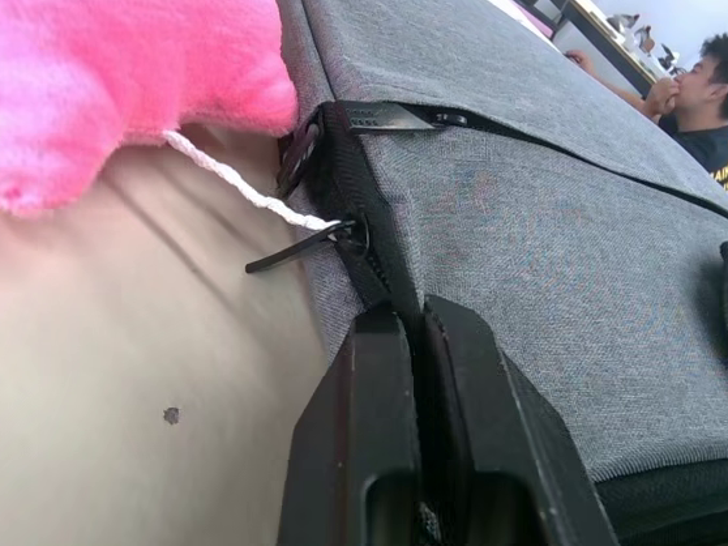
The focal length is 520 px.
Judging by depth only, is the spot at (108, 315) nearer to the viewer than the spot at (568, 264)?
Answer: Yes.
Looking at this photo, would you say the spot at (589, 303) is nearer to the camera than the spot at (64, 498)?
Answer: No.
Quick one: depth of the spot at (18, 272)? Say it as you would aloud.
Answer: Ninety-two millimetres.
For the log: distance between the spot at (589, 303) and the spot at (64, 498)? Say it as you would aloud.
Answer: One hundred nine millimetres.
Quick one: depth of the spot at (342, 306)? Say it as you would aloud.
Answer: Ninety-nine millimetres.
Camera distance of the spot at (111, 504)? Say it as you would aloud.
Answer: Eighty-one millimetres.
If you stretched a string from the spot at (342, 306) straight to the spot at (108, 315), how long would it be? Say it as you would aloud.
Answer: Forty-four millimetres.
